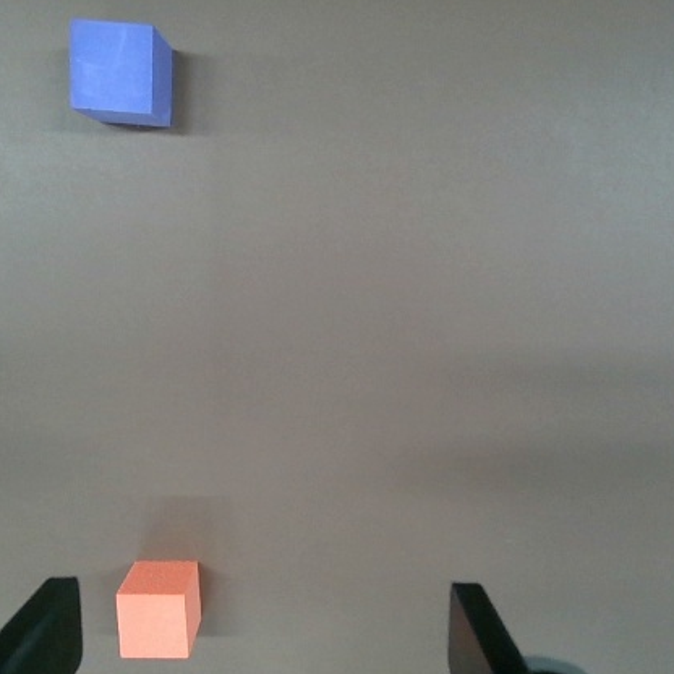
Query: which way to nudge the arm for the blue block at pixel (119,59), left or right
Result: left
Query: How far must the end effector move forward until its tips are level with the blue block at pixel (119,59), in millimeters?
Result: 313
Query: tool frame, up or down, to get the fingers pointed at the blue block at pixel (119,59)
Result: up
